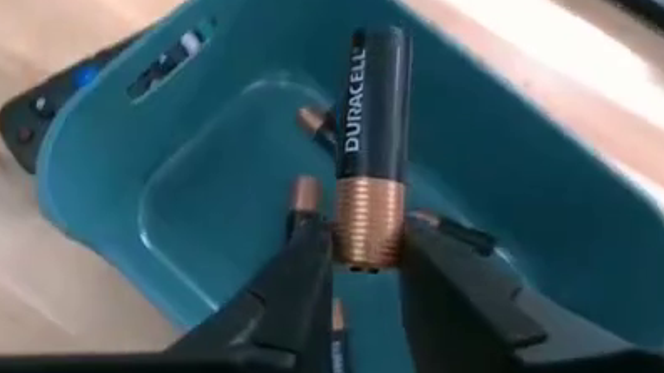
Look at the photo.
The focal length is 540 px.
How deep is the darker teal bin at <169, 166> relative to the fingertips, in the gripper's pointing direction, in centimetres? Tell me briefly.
Still 13.8 centimetres.
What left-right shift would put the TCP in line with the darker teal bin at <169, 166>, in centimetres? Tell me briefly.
It comes to 8.1 centimetres left.
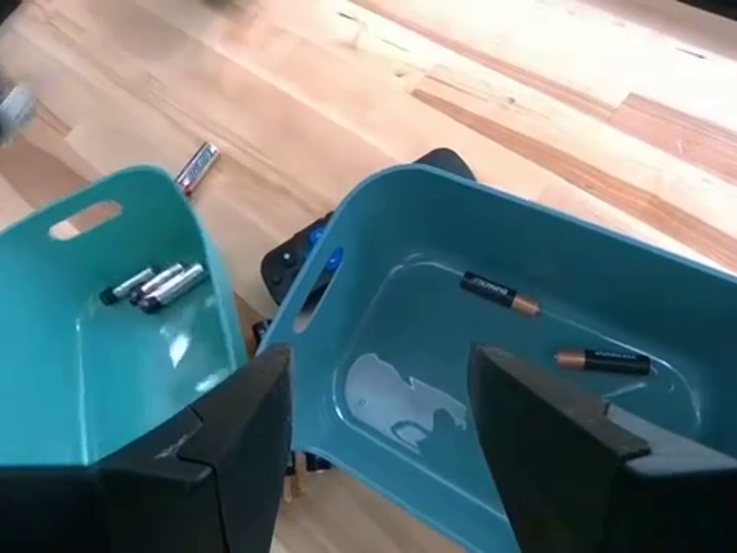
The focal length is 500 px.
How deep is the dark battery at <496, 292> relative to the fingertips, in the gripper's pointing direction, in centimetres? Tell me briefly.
Still 16.2 centimetres.
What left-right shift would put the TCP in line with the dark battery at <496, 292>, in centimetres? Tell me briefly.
It comes to 7.6 centimetres right.
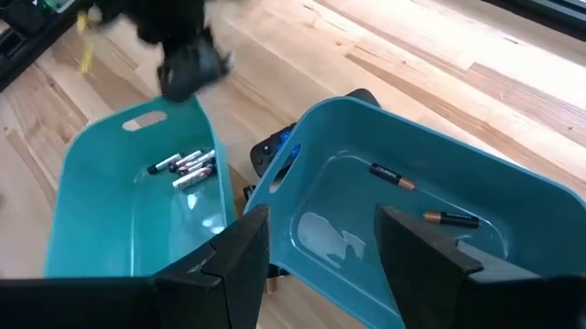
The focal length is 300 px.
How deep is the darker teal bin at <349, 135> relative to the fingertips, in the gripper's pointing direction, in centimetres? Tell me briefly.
Still 17.1 centimetres.
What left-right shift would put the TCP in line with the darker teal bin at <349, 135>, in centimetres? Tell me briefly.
It comes to 3.6 centimetres right.
